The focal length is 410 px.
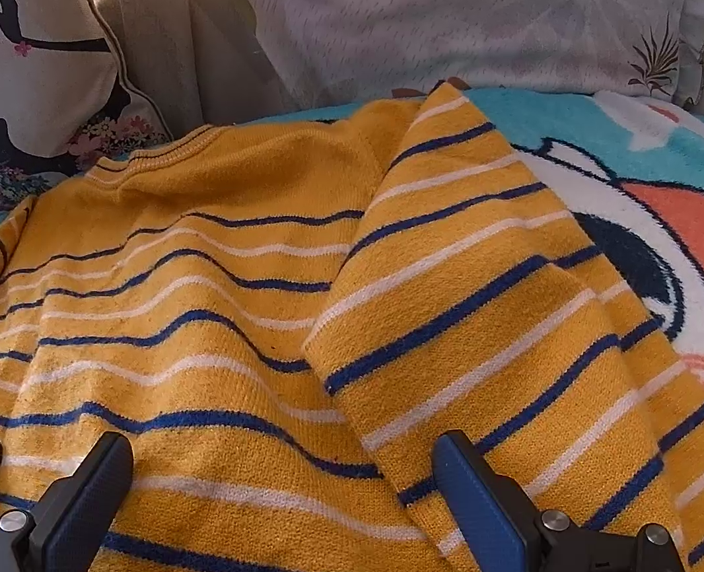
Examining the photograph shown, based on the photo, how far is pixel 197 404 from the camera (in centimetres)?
11.4

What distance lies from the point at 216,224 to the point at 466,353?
143mm

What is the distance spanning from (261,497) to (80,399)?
0.09 metres

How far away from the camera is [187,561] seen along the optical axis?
0.270 feet

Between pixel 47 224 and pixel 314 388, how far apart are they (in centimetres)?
28.8

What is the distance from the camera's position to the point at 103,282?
0.655 ft

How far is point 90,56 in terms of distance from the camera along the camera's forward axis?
252 millimetres

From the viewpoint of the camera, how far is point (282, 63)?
31.4cm

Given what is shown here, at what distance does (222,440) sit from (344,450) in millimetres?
39

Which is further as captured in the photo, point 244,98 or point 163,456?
point 244,98

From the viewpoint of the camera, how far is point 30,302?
0.663 ft

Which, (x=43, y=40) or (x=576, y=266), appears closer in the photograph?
(x=576, y=266)

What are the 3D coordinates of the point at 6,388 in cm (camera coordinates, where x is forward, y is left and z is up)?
(15.4, 18.4, -5.2)

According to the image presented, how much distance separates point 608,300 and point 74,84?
1.317 feet

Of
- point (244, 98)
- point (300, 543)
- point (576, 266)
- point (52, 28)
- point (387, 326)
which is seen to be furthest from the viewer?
point (244, 98)

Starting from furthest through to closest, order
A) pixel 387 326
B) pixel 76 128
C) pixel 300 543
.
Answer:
pixel 76 128, pixel 387 326, pixel 300 543

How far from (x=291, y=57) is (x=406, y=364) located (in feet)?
0.97

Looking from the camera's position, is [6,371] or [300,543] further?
[6,371]

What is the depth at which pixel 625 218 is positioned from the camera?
18.4cm

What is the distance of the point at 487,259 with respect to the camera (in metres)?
0.14

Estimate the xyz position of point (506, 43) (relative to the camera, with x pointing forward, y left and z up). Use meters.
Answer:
(0.271, -0.133, 0.196)

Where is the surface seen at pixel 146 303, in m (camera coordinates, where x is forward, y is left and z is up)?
(0.165, 0.092, -0.007)

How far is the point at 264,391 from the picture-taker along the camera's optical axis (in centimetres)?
12.6
